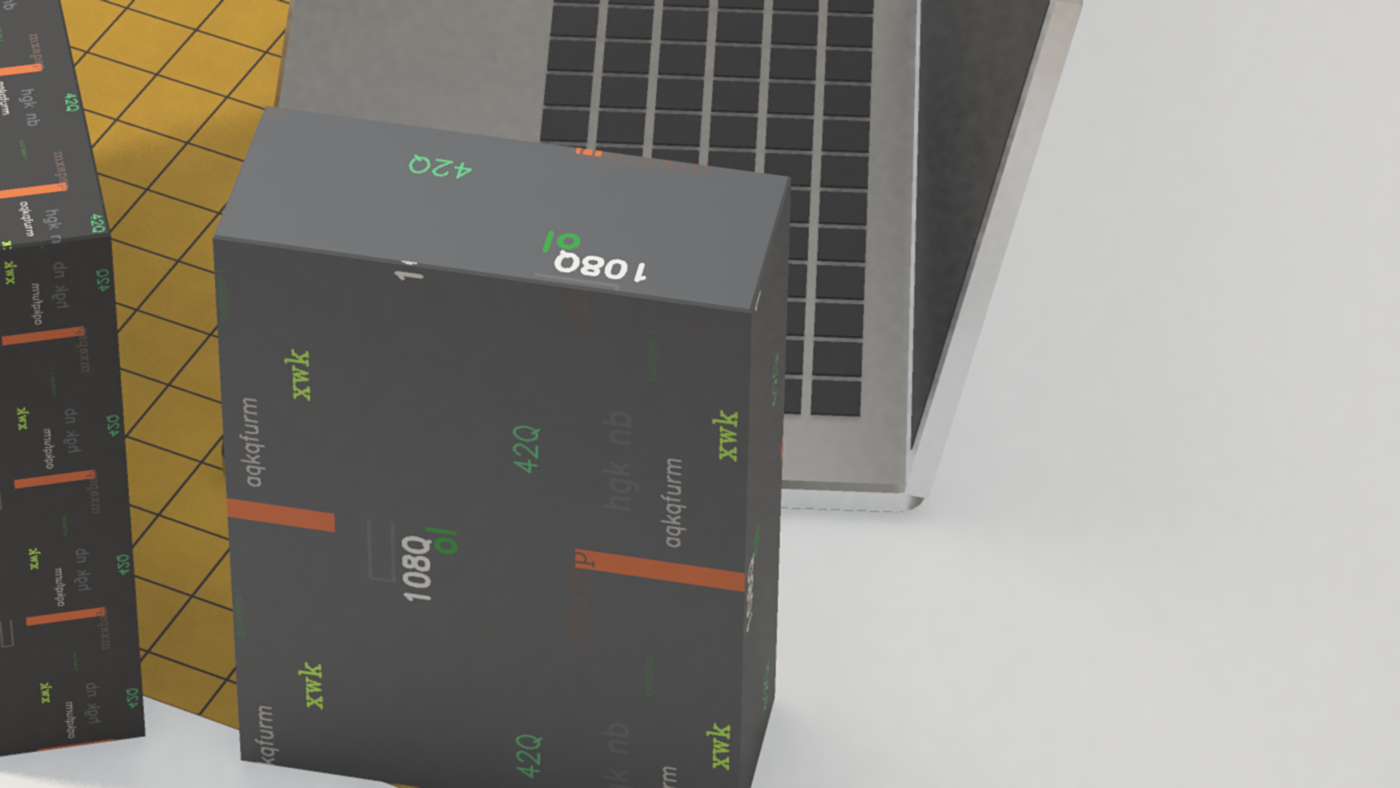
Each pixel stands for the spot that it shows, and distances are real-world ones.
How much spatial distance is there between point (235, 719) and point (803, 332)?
0.795 ft

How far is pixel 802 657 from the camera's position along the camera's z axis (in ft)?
5.98

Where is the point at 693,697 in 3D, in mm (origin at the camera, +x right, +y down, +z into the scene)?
(-2, 89, 1727)

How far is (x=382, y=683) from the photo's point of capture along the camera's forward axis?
5.738ft

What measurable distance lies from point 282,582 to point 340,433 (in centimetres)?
6.5

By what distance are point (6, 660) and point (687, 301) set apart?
0.26 meters

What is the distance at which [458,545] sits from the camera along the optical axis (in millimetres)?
1705

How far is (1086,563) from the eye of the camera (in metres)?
1.85

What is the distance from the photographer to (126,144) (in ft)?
6.57

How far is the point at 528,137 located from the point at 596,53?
51 millimetres

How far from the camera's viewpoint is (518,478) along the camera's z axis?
5.522 ft

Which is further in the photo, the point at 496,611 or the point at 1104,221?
the point at 1104,221

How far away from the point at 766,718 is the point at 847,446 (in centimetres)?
12.0

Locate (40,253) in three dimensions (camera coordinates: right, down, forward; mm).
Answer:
(-185, -39, 1657)

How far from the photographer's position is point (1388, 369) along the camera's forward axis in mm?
1926

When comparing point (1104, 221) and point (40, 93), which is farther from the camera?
point (1104, 221)

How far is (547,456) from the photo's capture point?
1.68 meters

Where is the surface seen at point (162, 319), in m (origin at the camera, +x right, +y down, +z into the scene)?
(-0.176, -0.024, 1.935)

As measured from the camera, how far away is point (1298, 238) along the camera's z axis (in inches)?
77.76

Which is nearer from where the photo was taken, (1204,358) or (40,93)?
(40,93)

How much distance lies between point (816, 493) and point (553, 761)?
155mm
